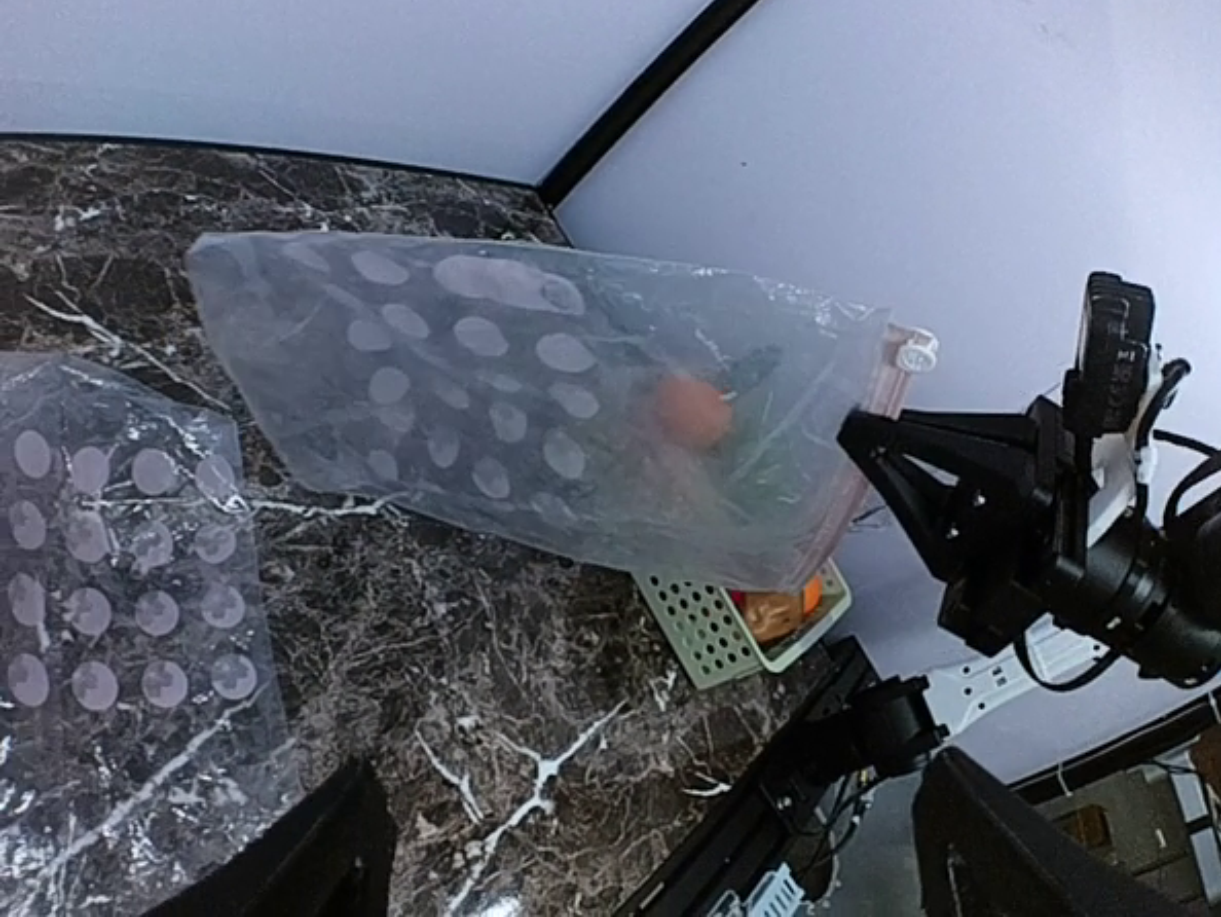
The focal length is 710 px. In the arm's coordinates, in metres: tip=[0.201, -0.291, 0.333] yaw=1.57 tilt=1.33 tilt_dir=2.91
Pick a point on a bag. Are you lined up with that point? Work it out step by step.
Bag: at (514, 393)
Spot straight below the gripper: (220, 889)
Offset right in the image ≈ 0.025 m
Offset up in the image ≈ 0.212 m
Image right, in the arm's axes = (cos(yaw), sin(yaw)) = (cos(1.57), sin(1.57)) = (0.001, 1.000)
Image up, in the arm's axes = (-sin(yaw), cos(yaw)) = (-1.000, 0.001)
Move = offset right × image right + offset up × image up = 0.025 × (0.001, 1.000) + 0.212 × (-1.000, 0.001) = (-0.212, 0.025) m
Goal = tip + move = (0.201, -0.291) + (-0.212, 0.025) = (-0.011, -0.266) m
Length of the move = √((-0.212)² + 0.025²) = 0.213 m
Lined up (within 0.02 m)? 0.213 ≥ 0.02, so no
